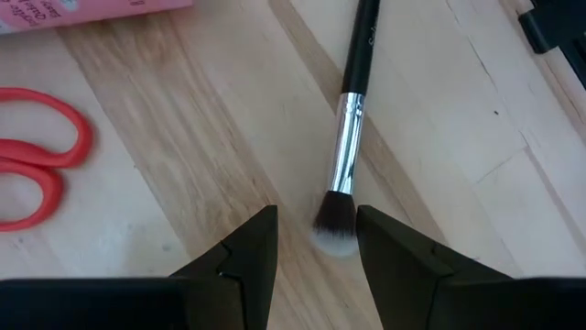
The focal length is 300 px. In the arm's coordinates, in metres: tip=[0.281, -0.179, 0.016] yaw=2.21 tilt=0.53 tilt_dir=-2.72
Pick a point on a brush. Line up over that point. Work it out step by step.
Brush: at (334, 224)
Going straight down, the gripper lands at: (309, 219)
Offset right in the picture ≈ 0.011 m
Offset up in the picture ≈ -0.002 m
Picture right, in the arm's axes = (cos(yaw), sin(yaw)) = (cos(2.21), sin(2.21)) = (-0.597, 0.803)
Picture up, in the arm's axes = (-sin(yaw), cos(yaw)) = (-0.803, -0.597)
Move = offset right · picture right + offset up · picture up = 0.011 · (-0.597, 0.803) + (-0.002) · (-0.803, -0.597) = (-0.005, 0.010) m
Goal = tip + move = (0.281, -0.179) + (-0.005, 0.010) = (0.276, -0.169) m
Distance to move = √((-0.005)² + 0.010²) = 0.011 m
Lined up before the move (within 0.02 m)? 0.011 < 0.02, so yes
